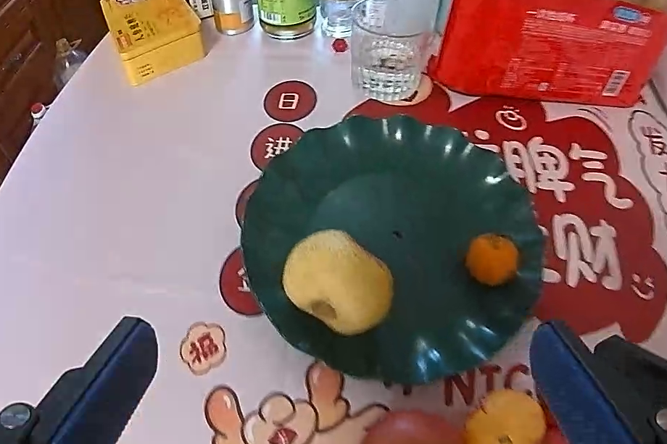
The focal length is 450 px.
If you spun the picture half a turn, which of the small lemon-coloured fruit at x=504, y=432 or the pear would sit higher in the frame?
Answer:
the small lemon-coloured fruit
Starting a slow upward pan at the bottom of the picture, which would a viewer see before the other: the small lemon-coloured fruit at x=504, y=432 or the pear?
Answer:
the small lemon-coloured fruit
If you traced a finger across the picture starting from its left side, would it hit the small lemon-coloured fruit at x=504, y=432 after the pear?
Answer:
yes
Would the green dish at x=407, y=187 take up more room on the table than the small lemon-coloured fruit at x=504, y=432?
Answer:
yes
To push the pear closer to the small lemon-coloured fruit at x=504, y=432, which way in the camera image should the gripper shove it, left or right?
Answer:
right
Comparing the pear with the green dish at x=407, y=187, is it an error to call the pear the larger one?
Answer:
yes
